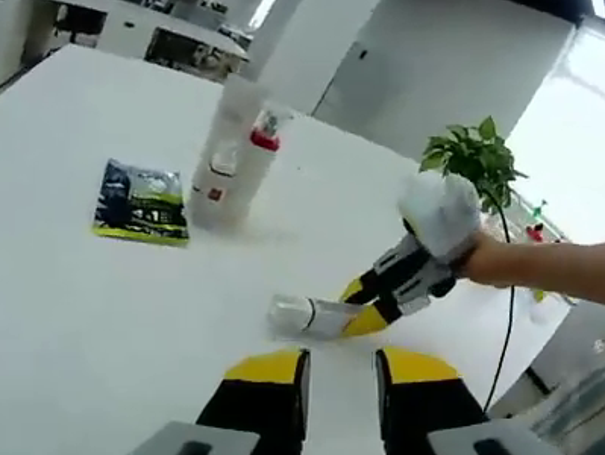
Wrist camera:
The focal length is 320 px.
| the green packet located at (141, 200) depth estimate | 368 mm. |
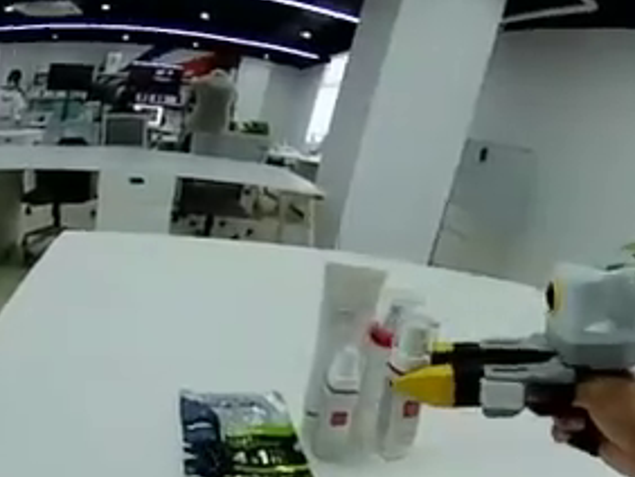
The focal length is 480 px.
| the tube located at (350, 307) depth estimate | 425 mm. |
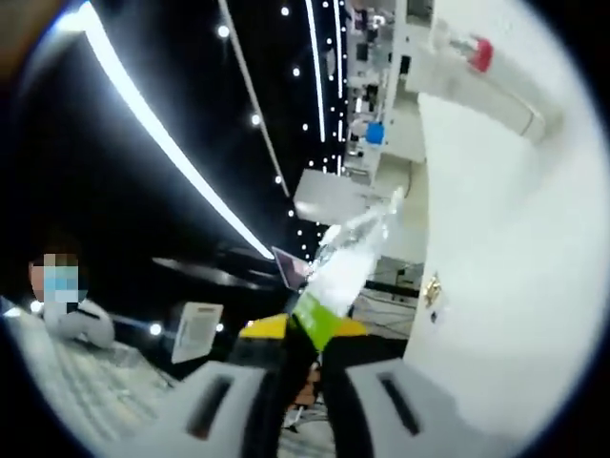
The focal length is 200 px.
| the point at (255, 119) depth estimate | 2584 mm. |
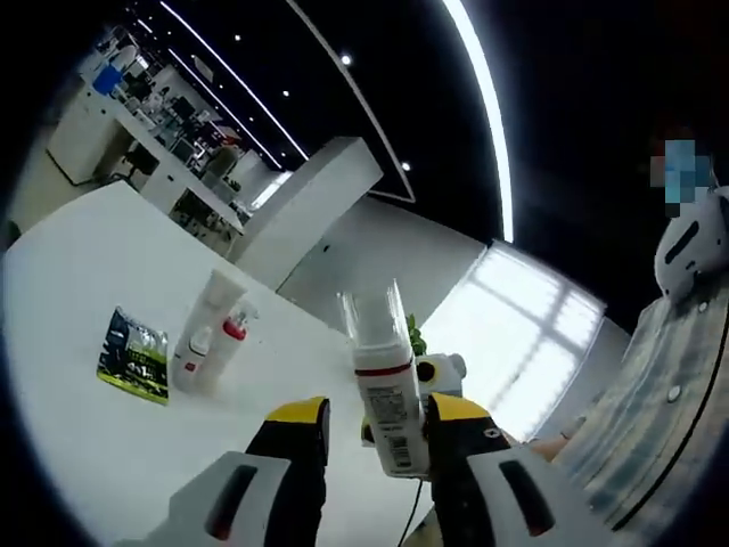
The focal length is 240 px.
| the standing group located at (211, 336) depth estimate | 274 mm. |
